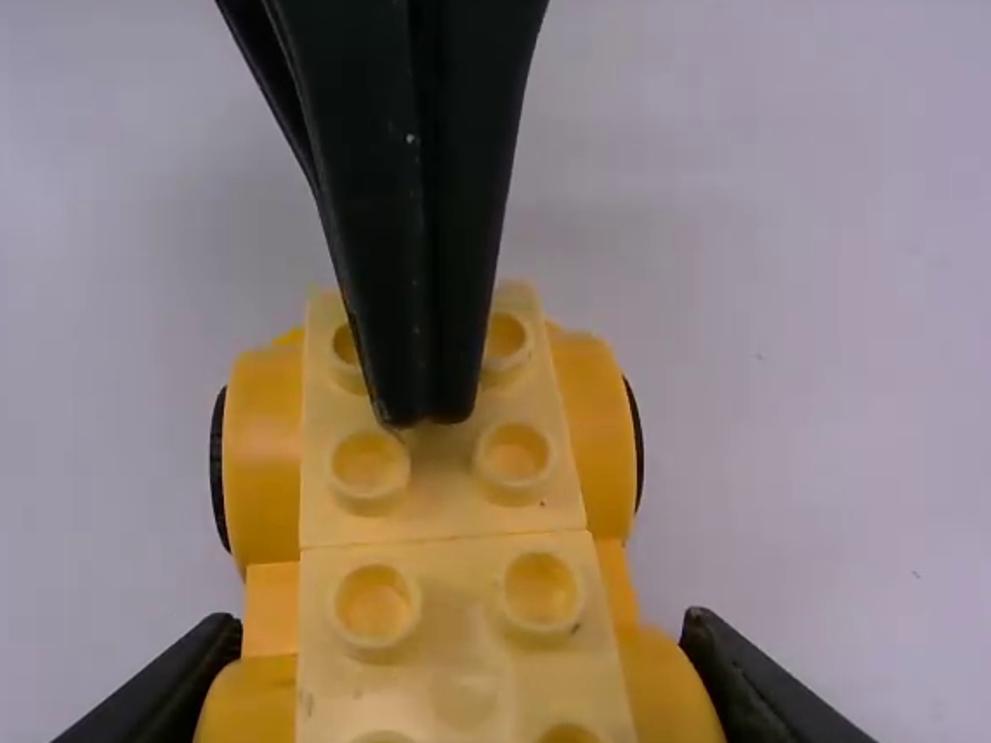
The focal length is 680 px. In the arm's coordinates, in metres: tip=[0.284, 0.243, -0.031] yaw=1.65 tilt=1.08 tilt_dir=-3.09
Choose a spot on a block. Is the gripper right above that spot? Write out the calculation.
Block: pixel (462, 688)
Spot straight below the gripper: (460, 651)
Error right in the image ≈ -0.001 m
Error up in the image ≈ -0.012 m
Image right, in the arm's axes = (cos(yaw), sin(yaw)) = (cos(1.65), sin(1.65)) = (-0.079, 0.997)
Image up, in the arm's axes = (-sin(yaw), cos(yaw)) = (-0.997, -0.079)
Move = error right × image right + error up × image up = -0.001 × (-0.079, 0.997) + (-0.012) × (-0.997, -0.079) = (0.012, 0.000) m
Goal = tip + move = (0.284, 0.243) + (0.012, 0.000) = (0.296, 0.243) m
Distance to move = √(0.012² + 0.000²) = 0.012 m
Lined up (within 0.02 m)? 0.012 < 0.02, so yes
